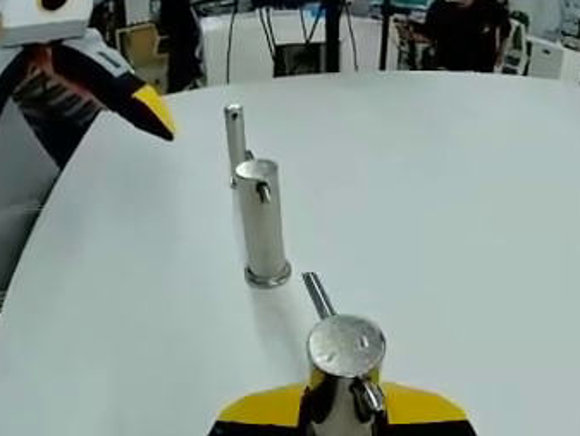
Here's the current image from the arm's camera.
Distance of pixel (50, 352) relative to pixel (37, 157) in centimetres? Digits only.

25.4

From where this photo was taken, how far away is pixel (37, 157) in centimetres? Digits only.

31.5

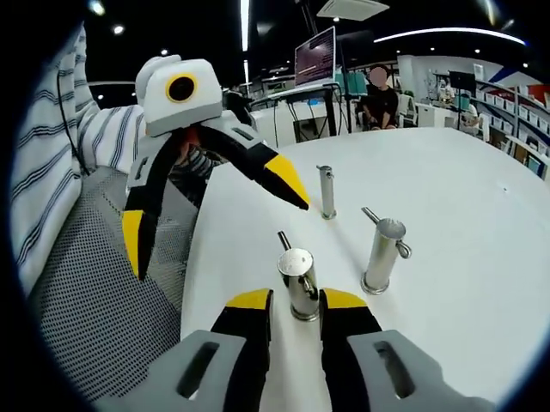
Distance of pixel (210, 221) relative to pixel (248, 84) in centimetres? Digits only.

533.4

From where this photo was taken, how far away is pixel (248, 84) in centimetres? Digits only.

414.7

